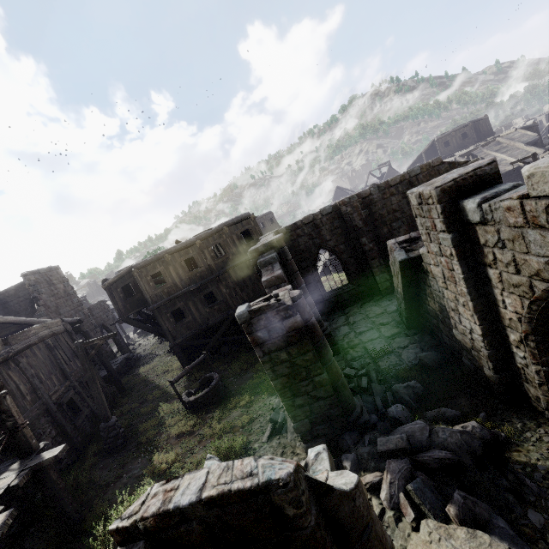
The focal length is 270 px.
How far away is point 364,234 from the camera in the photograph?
1547cm

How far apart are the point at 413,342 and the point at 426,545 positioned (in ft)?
25.6

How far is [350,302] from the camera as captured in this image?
16969 millimetres

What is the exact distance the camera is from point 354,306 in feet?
53.8

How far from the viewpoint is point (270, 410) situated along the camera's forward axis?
1067cm

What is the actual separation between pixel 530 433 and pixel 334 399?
402 centimetres

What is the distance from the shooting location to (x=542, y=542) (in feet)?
13.1

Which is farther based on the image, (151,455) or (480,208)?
(151,455)

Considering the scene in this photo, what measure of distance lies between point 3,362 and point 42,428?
2963mm

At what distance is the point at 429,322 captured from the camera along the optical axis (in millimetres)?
10336

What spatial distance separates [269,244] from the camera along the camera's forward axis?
11.4m

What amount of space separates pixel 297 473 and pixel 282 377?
4.94 metres

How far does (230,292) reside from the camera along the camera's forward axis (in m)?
19.9

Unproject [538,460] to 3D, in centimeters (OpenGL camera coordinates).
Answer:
(493, -347, -513)

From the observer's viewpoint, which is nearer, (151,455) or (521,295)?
(521,295)

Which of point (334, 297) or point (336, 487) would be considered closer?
point (336, 487)

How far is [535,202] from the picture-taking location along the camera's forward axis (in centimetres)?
396

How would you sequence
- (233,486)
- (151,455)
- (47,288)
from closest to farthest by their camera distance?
(233,486), (151,455), (47,288)

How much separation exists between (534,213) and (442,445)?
461 cm

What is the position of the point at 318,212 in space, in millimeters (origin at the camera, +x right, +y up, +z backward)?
(2551, 3591, -15852)

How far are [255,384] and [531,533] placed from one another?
444 inches

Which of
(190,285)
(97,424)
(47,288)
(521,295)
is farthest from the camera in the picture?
(47,288)

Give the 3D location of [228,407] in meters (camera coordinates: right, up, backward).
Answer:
(-1.99, -5.74, -11.88)
